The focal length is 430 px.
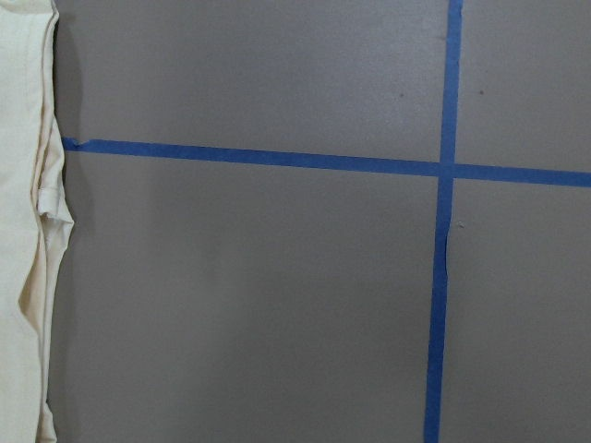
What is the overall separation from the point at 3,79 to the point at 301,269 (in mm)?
258

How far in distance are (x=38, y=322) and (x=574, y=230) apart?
1.207 ft

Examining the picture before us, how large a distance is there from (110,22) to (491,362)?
363 mm

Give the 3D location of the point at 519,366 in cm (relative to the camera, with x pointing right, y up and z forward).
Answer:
(14.4, -9.5, 27.5)

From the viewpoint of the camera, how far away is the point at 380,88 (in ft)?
0.992

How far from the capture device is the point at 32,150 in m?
0.301

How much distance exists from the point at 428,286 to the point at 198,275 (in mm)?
157

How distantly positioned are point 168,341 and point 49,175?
0.144 meters

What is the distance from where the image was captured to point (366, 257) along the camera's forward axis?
290mm

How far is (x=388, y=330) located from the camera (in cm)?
28.3

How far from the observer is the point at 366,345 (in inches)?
11.15

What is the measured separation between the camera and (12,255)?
0.972 feet

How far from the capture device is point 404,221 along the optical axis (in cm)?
29.1

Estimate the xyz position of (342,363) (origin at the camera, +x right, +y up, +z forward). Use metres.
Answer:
(0.030, -0.095, 0.283)

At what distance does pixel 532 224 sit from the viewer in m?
0.285

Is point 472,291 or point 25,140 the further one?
point 25,140

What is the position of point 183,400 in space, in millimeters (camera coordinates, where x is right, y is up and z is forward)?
(-76, -121, 288)

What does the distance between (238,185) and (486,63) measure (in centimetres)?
19.4

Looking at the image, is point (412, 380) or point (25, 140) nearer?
point (412, 380)

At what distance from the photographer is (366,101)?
0.302 m
